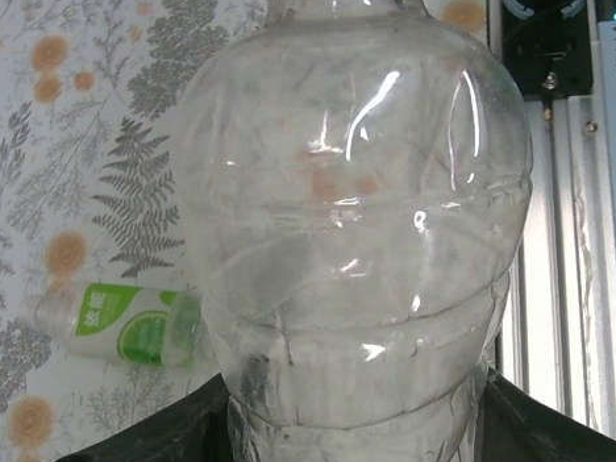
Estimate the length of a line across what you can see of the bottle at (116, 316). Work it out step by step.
True span ≈ 5.6 cm
Edges: (111, 360), (120, 284)
Apparent span = √((120 - 111)² + (360 - 284)²) = 77 px
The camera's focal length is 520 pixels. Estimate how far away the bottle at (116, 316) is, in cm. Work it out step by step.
Depth = focal length × true span / apparent span = 520 × 5.6 / 77 = 37.8 cm
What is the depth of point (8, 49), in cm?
51.8
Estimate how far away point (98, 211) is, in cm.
46.2
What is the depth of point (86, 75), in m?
0.497
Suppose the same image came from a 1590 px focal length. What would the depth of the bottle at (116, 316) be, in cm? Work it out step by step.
Depth = focal length × true span / apparent span = 1590 × 5.6 / 77 = 115.6 cm
